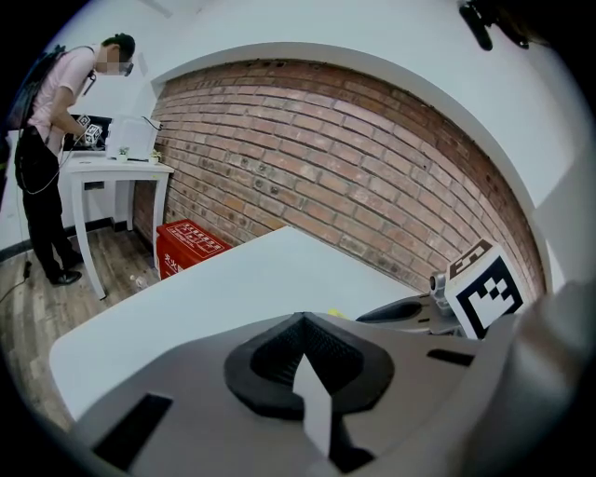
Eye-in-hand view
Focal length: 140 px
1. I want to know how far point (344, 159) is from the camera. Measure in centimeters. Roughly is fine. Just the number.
45
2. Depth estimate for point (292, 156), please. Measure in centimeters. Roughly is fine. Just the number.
48
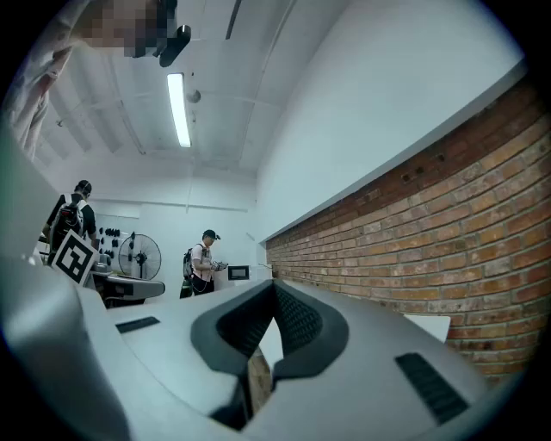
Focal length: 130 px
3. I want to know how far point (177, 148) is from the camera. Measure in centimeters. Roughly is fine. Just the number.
214
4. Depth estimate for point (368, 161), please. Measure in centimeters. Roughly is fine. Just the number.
51
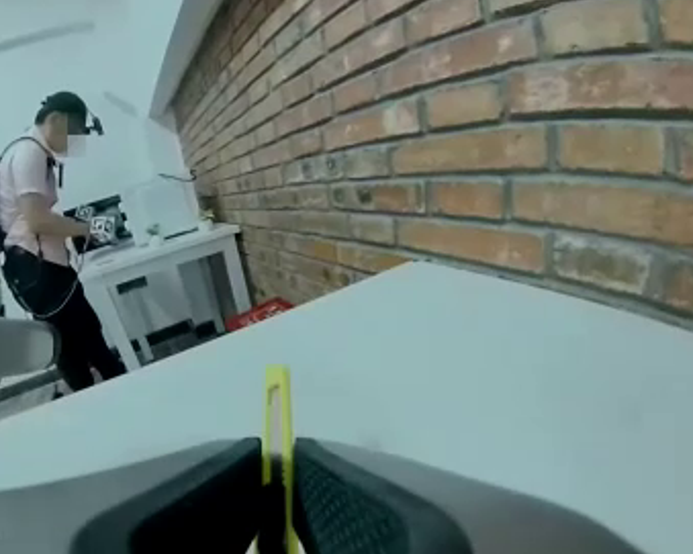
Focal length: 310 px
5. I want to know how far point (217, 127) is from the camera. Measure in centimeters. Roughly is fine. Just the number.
100
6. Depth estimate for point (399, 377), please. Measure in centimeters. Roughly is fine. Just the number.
24
